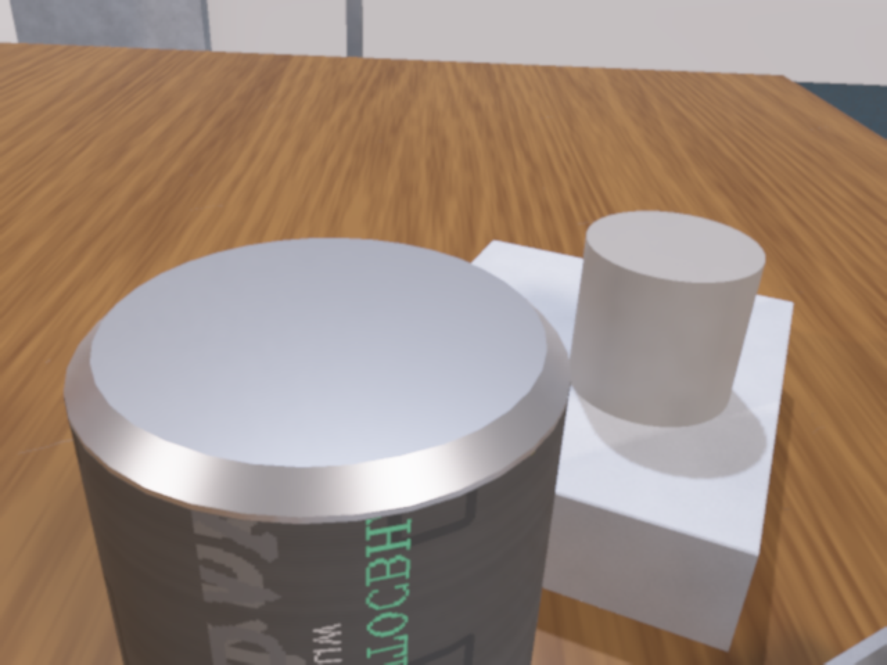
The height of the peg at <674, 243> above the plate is 4.6 centimeters.
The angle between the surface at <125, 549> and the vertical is 0 degrees.
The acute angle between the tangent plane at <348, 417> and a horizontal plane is 0 degrees.
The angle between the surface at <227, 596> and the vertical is 0 degrees.
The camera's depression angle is 30 degrees.
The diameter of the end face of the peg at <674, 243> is 4.9 centimeters.
